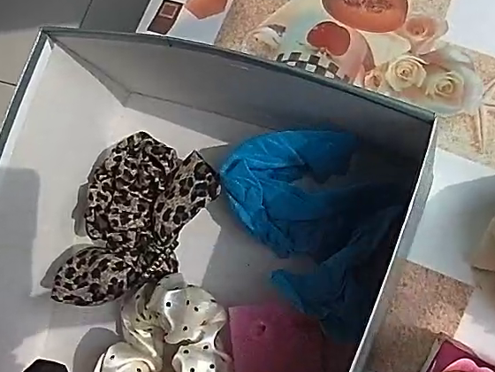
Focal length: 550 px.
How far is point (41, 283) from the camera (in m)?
0.317
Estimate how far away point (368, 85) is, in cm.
30.1
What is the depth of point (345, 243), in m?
0.275
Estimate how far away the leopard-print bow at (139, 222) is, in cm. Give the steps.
True size ≈ 9.0 cm
Endpoints: (109, 299), (169, 146)
Size in pixels = √((169 − 109)² + (299 − 146)²) = 164 px
Distance from the camera = focal length × true size / size in pixels = 550 × 9.0 / 164 = 30.2 cm
